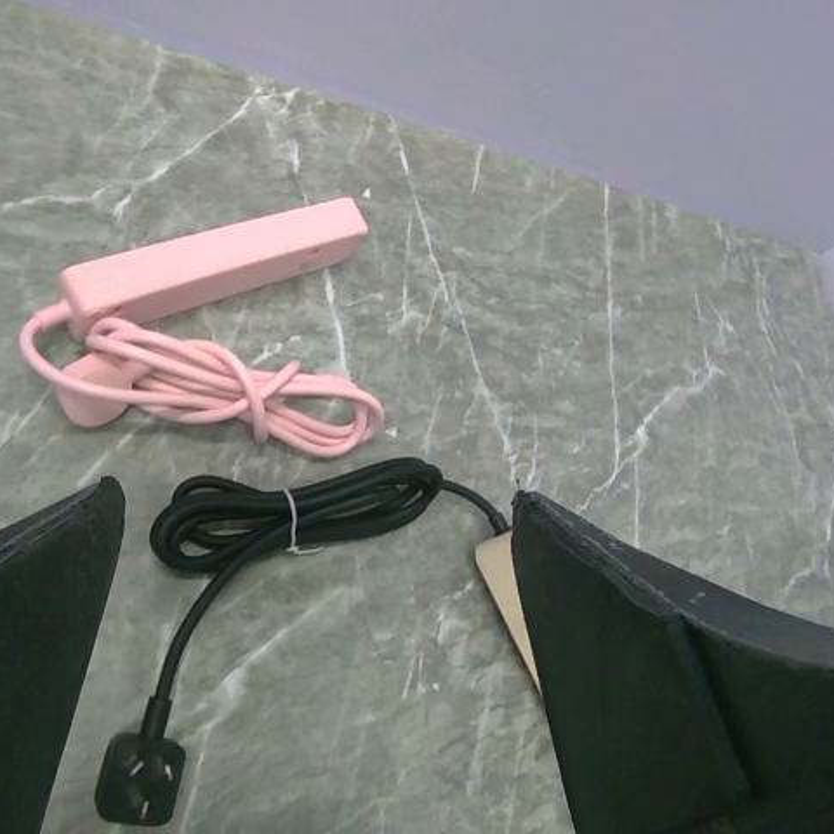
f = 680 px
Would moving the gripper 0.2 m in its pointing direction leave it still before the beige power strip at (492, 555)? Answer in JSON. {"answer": false}
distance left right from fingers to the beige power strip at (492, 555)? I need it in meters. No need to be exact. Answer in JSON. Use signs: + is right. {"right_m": 0.10}
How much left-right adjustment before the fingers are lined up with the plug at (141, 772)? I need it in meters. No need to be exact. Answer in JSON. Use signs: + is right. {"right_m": -0.08}
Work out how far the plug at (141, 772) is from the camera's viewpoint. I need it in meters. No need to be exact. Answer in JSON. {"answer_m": 0.30}
